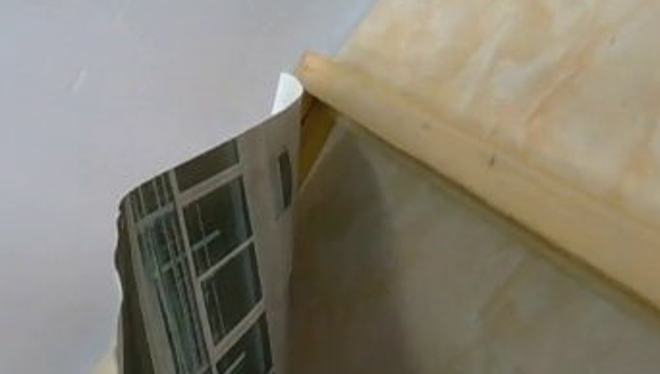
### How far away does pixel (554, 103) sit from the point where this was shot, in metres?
About 0.273m

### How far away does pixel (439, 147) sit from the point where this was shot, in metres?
About 0.279m

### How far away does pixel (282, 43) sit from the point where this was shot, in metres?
About 0.419m

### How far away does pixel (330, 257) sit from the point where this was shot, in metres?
About 0.335m

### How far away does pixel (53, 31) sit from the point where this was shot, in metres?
About 0.388m

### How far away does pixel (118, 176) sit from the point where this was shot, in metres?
About 0.445m

